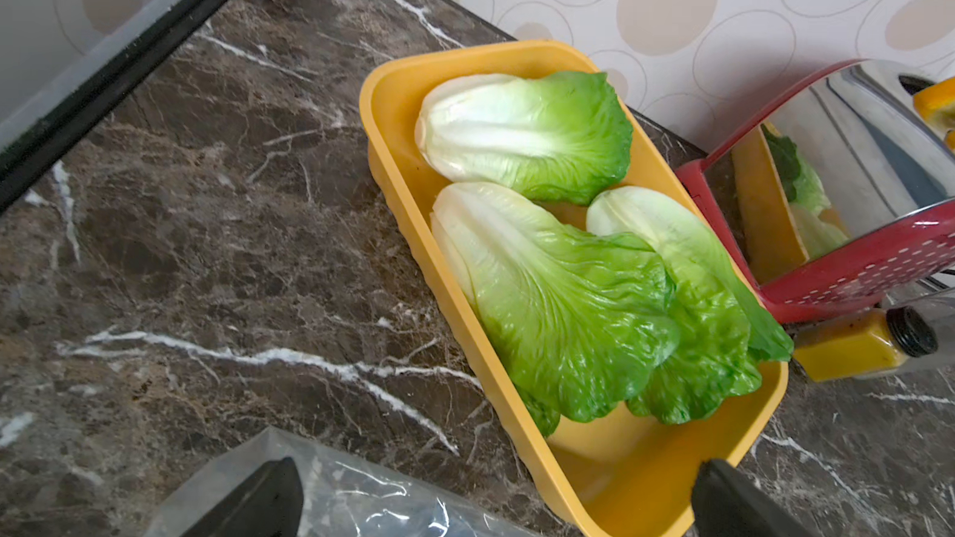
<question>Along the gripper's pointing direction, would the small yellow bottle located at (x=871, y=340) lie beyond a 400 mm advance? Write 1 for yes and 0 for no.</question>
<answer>0</answer>
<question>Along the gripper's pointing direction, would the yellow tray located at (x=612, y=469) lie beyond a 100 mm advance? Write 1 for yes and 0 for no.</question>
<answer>1</answer>
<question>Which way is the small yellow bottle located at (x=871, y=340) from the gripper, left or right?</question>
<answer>right</answer>
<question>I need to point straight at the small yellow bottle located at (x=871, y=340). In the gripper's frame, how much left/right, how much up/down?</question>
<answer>right: 350 mm; down: 149 mm</answer>
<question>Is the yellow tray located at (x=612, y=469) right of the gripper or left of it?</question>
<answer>right</answer>
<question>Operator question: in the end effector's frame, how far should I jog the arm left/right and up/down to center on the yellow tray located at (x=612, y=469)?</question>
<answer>right: 92 mm; down: 190 mm</answer>
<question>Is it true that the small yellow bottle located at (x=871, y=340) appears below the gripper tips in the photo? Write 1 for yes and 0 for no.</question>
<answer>0</answer>
